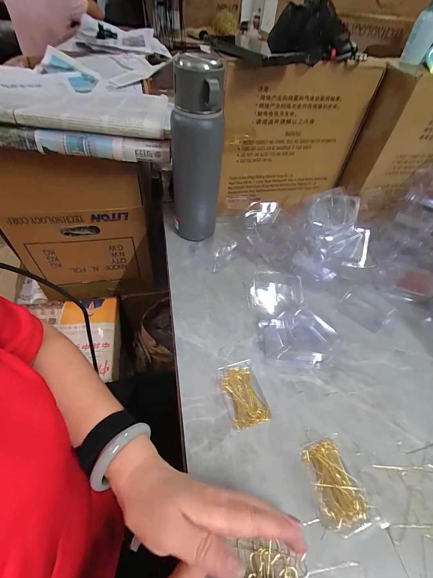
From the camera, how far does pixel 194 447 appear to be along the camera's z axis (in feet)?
0.972

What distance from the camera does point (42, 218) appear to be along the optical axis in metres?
0.589

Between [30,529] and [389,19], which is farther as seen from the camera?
[389,19]

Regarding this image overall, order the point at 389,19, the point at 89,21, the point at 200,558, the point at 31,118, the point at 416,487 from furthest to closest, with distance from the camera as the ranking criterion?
the point at 89,21
the point at 389,19
the point at 31,118
the point at 416,487
the point at 200,558

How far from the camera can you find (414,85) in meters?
0.408

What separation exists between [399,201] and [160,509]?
69.9cm

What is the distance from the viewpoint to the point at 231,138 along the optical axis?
474 millimetres

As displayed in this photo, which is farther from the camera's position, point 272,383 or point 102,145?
point 102,145

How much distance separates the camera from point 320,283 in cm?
46.8

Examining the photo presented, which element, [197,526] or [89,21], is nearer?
[197,526]

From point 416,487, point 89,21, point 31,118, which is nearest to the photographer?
point 416,487

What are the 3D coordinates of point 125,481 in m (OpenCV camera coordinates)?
(-0.078, 0.166, 0.225)

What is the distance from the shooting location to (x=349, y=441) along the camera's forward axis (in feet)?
1.019

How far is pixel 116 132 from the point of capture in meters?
0.427

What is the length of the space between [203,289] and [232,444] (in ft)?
0.784

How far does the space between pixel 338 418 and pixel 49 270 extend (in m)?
0.764

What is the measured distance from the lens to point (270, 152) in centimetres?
51.5

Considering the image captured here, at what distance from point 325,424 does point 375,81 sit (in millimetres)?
555

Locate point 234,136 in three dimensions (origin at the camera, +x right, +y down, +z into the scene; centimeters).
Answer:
(3.3, -27.7, 47.4)

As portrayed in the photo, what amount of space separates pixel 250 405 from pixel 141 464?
5.54 inches

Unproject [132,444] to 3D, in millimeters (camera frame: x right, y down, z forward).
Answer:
(-82, 152, 254)

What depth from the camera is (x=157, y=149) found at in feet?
1.484

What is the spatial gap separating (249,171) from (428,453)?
1.719 ft
